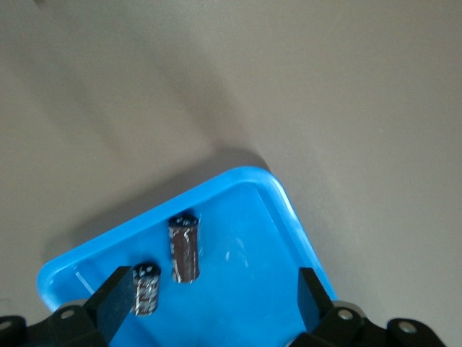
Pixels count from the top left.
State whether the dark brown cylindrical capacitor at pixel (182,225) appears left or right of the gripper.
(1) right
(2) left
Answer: (2)
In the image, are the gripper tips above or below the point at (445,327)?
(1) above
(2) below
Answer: (1)
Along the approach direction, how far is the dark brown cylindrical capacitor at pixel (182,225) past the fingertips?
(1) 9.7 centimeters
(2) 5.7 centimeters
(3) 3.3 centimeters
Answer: (1)
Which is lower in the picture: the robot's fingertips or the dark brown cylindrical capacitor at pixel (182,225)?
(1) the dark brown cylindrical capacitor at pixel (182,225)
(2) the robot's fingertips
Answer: (2)
